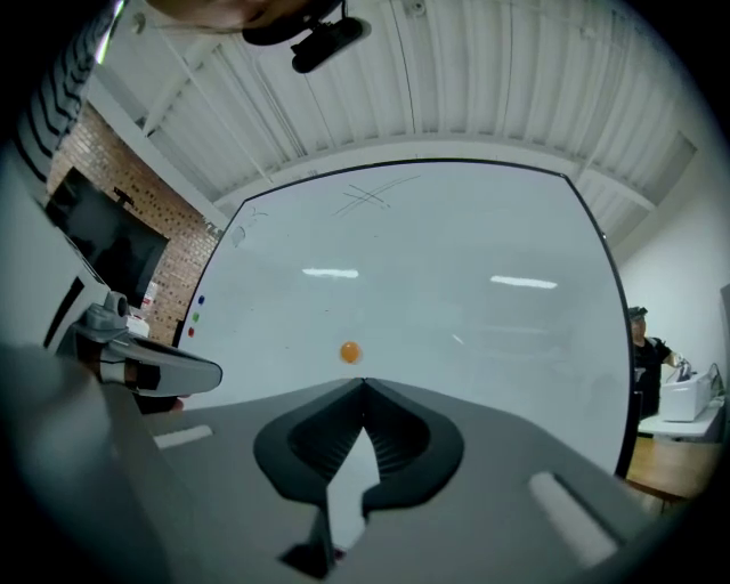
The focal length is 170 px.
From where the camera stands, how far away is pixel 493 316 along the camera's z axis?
221mm

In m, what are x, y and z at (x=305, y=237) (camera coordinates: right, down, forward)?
(-0.149, -0.127, 0.396)

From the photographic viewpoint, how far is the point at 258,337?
1.041 ft

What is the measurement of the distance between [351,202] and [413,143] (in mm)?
1375

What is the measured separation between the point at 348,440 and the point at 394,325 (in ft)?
0.619

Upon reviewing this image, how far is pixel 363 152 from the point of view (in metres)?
1.318

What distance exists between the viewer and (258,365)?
0.291 meters

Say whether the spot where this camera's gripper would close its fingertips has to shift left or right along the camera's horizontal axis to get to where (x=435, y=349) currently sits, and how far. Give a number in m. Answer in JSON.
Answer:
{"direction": "right", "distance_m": 0.104}

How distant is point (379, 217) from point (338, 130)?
65.04 inches

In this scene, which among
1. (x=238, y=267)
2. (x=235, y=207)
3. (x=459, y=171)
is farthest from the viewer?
(x=235, y=207)

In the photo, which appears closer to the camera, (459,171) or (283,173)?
(459,171)

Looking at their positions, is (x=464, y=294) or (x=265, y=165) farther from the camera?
(x=265, y=165)

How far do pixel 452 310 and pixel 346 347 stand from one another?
173 millimetres

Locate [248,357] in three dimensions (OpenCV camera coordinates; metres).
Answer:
(-0.245, 0.140, 0.304)

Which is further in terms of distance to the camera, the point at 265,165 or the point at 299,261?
the point at 265,165

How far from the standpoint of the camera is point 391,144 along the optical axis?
4.018 feet

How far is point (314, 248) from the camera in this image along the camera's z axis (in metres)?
0.371

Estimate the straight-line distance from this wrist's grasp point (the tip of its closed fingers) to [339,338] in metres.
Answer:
0.172

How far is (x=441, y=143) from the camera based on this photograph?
1138 mm

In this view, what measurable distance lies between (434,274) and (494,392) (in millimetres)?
199

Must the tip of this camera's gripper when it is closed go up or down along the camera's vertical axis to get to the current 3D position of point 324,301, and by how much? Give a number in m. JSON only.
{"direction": "up", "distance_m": 0.032}

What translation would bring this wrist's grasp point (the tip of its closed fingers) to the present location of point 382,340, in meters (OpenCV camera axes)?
(0.031, 0.023, 0.147)

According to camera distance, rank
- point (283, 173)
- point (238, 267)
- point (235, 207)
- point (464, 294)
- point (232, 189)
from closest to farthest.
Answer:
point (464, 294)
point (238, 267)
point (283, 173)
point (232, 189)
point (235, 207)

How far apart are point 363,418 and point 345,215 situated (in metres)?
0.398

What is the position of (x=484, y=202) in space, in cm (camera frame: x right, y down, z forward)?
(25.3, -18.9, 30.5)

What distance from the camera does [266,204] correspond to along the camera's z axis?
542 millimetres

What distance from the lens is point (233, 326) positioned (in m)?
0.349
